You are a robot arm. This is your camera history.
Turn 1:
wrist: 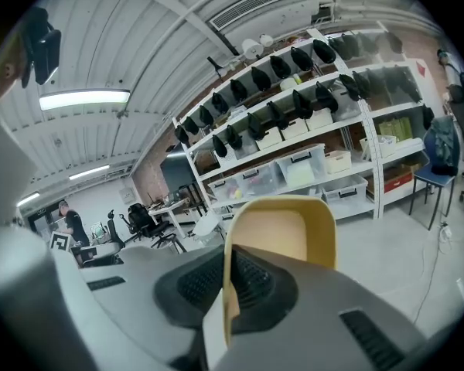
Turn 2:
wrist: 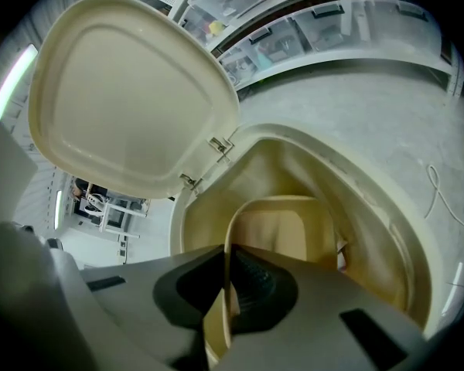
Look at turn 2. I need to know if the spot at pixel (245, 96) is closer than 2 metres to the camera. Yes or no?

Yes

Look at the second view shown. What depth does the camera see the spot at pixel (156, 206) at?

~1.8 metres

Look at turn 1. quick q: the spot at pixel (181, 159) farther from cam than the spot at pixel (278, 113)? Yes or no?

Yes

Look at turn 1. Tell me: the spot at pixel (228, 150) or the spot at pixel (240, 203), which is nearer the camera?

The spot at pixel (228, 150)

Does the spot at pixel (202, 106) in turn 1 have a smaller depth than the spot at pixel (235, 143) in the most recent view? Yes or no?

No

